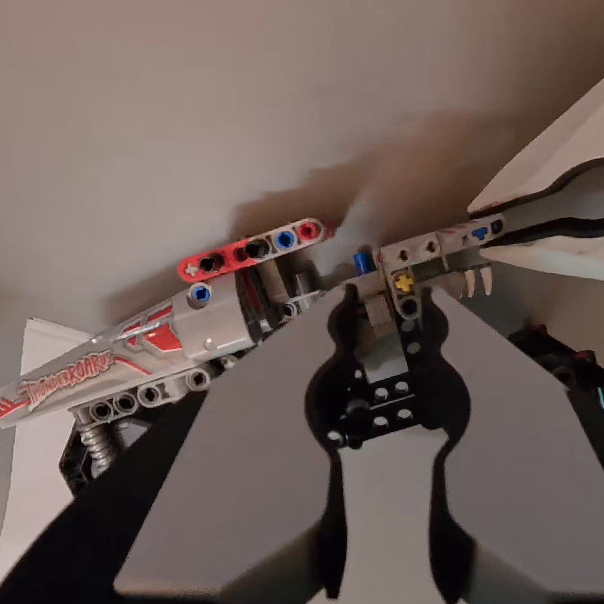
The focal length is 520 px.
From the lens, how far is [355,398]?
0.16 meters

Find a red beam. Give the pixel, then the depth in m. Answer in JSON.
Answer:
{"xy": [255, 250], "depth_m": 0.164}

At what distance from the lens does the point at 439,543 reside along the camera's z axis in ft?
0.23

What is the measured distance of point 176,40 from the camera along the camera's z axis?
7.29 inches

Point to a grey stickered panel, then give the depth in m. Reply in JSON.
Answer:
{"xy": [94, 381], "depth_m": 0.173}

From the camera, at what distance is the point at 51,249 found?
0.21 m

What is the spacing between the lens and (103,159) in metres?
0.20

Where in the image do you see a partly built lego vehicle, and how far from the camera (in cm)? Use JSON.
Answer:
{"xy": [201, 331], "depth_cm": 16.6}

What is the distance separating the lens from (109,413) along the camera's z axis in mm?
180

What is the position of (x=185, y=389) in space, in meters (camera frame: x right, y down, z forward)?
(-0.035, 0.030, 0.174)

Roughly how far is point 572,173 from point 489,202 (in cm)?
2.5

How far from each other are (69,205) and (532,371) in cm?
17.5

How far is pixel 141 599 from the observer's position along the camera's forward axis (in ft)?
0.21

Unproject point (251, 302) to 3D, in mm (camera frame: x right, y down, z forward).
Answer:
(-14, 1, 176)

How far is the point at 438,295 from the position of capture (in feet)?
0.41

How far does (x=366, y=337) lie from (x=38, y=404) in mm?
107
